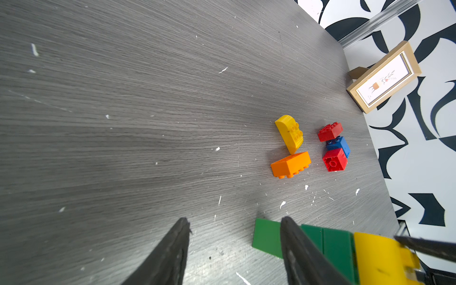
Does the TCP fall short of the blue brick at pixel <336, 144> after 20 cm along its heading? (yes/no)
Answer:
yes
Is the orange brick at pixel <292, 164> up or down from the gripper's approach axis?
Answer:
It's down in the gripper's frame.
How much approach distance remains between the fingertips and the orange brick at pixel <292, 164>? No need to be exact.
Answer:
13 cm ahead.
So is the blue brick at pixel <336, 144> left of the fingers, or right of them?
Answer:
Right, no doubt.
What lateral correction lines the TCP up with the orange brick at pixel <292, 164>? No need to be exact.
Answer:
Close to 9 cm right.
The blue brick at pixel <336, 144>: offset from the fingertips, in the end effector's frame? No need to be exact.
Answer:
It's 24 cm right, 9 cm down and 25 cm forward in the gripper's frame.
